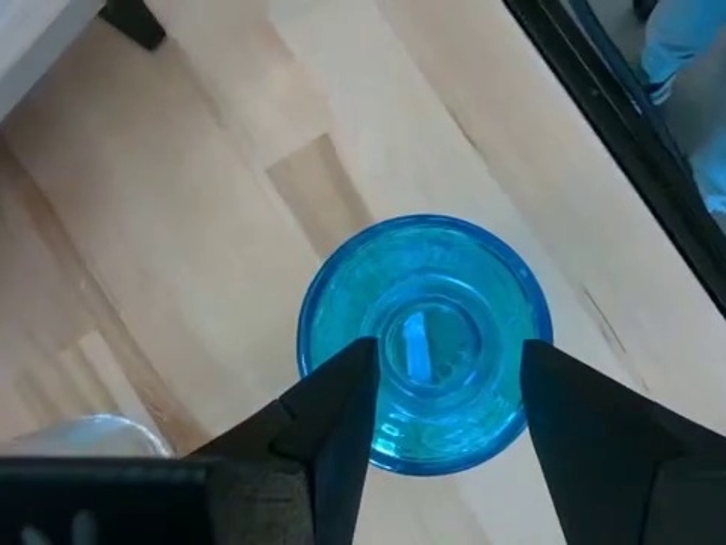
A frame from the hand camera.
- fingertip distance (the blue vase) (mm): 18
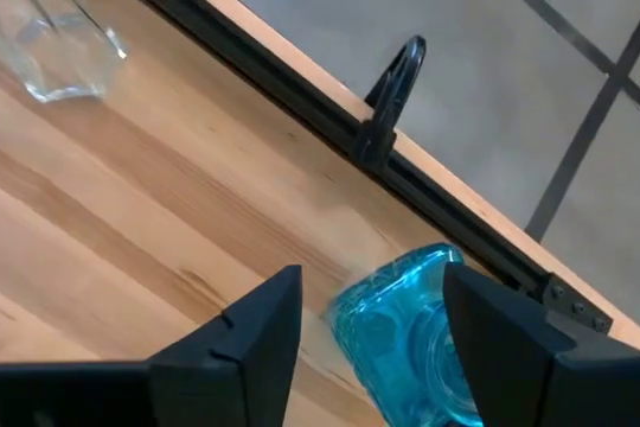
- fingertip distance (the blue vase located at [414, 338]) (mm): 79
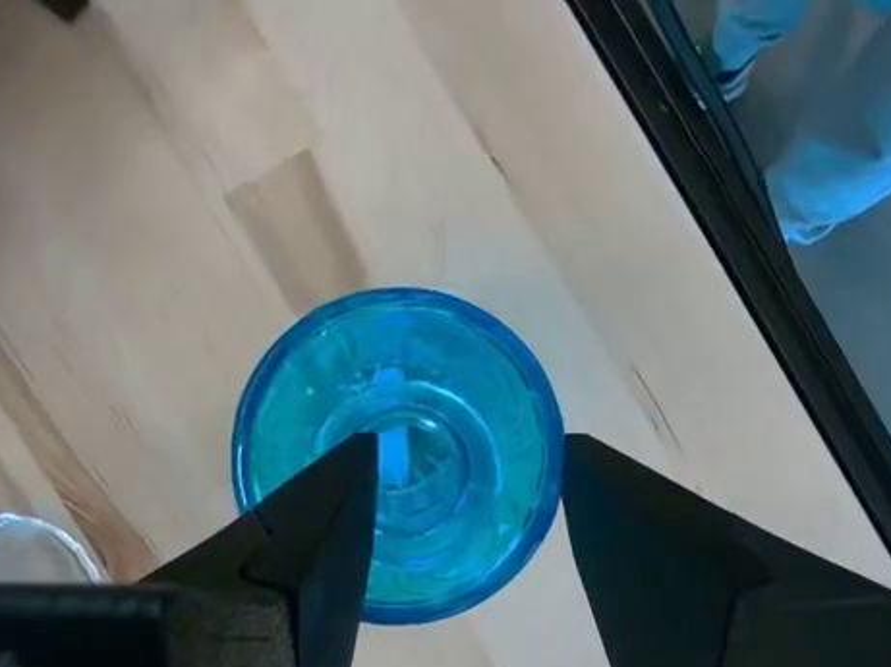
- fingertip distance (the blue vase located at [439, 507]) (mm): 22
